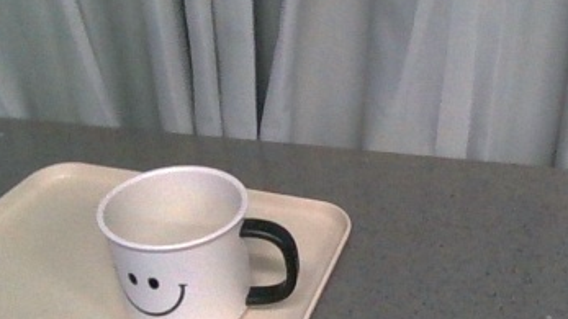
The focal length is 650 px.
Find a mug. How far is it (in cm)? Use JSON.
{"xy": [174, 223], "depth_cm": 45.4}
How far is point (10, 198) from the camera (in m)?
0.577
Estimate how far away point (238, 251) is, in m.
0.410
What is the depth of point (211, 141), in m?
0.693
